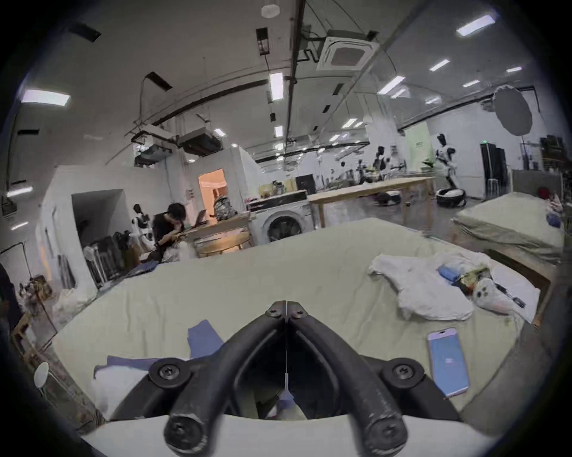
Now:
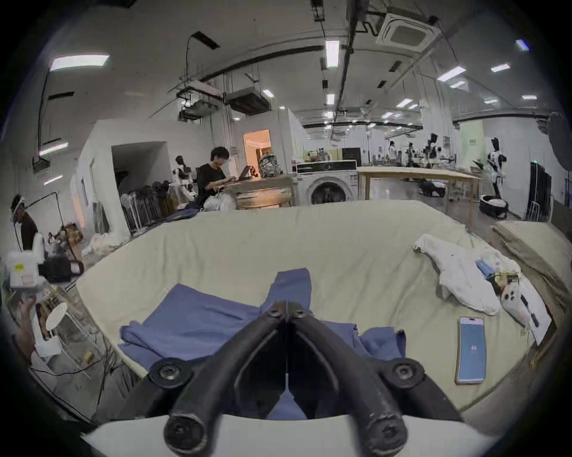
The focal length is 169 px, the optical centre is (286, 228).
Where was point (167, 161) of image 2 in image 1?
[125, 210]
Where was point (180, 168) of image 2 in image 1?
[139, 217]
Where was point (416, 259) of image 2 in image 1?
[373, 284]
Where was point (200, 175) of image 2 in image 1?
[156, 227]
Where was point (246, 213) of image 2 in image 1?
[208, 258]
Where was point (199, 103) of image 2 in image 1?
[153, 147]
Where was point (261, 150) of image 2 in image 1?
[217, 190]
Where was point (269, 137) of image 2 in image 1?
[224, 176]
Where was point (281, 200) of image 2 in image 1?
[239, 241]
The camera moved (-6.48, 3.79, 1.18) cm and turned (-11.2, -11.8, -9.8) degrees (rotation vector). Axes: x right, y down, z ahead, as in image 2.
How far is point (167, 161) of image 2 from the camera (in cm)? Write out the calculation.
Same point in image 1: (125, 210)
Lens distortion: too large to triangulate
Depth ≈ 425.4 cm
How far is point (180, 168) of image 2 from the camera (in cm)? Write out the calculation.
Same point in image 1: (139, 217)
Lens distortion: too large to triangulate
Depth ≈ 345.3 cm
